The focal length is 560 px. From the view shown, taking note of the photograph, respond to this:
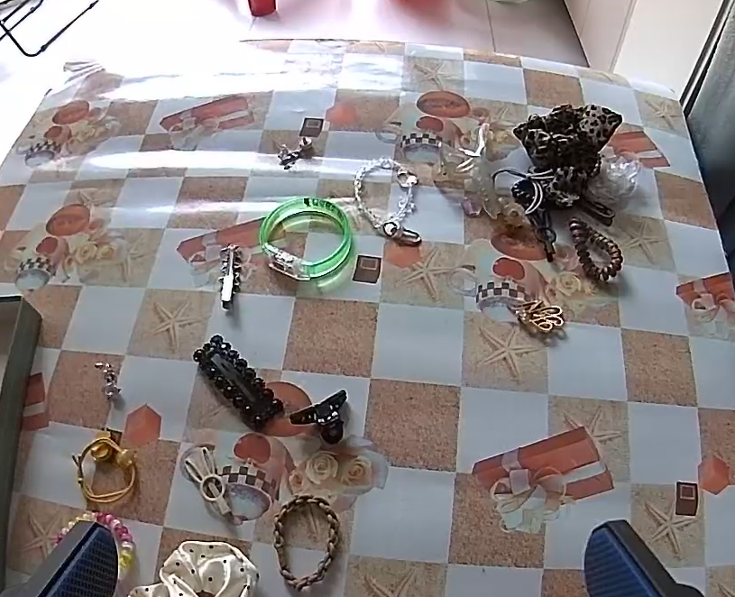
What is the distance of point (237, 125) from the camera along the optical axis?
54.6 cm

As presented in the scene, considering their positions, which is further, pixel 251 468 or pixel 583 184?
pixel 583 184

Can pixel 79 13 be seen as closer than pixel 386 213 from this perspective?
No

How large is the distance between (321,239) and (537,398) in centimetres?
21.9

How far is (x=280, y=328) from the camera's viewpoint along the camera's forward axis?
1.403 feet

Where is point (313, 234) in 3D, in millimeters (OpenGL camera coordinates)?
(-46, 55, -474)

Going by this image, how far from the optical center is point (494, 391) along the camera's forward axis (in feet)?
1.304

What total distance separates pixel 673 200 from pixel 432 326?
0.293 m

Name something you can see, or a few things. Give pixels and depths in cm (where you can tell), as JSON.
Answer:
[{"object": "white clip", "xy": [208, 473], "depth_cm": 36.5}, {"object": "braided ring", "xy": [307, 541]}, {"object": "green bangle", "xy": [310, 246]}, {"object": "black beaded hair clip", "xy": [240, 381], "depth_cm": 39.8}, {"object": "leopard scrunchie", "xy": [567, 138], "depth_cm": 47.1}]

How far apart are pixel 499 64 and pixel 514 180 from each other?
0.179 m

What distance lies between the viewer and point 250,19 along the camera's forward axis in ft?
5.434

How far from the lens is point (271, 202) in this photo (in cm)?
49.4

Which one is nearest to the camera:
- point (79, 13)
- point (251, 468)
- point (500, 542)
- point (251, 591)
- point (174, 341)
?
point (251, 591)

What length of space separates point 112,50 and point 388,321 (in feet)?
5.681

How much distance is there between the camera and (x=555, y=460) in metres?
0.369

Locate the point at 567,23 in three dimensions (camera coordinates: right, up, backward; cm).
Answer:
(64.4, 90.7, -156.6)

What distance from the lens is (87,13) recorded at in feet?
5.957

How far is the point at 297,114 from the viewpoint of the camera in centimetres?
54.9
